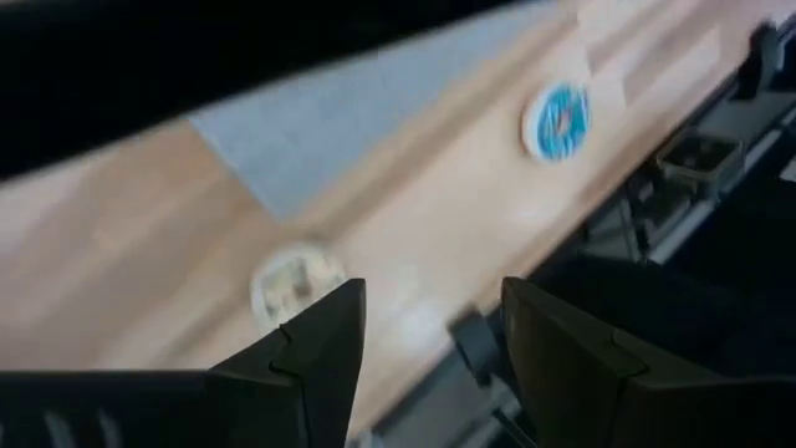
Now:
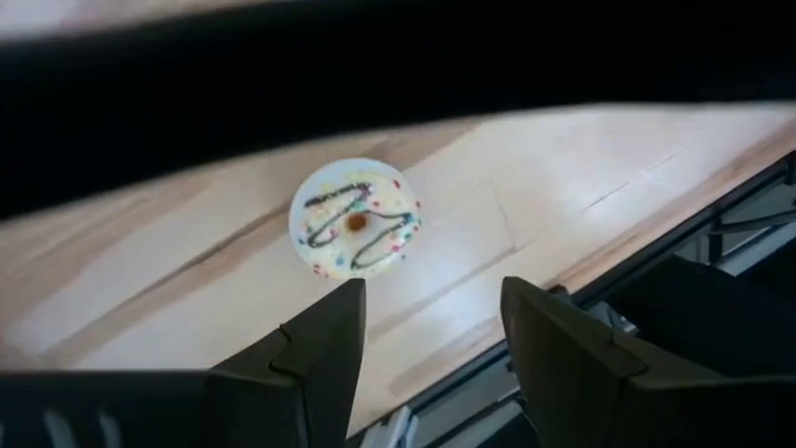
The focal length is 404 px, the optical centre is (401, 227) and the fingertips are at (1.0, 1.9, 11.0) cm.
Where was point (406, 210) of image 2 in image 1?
[335, 275]
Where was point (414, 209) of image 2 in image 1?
[342, 272]
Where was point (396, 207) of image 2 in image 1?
[327, 274]
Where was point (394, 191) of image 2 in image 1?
[325, 264]
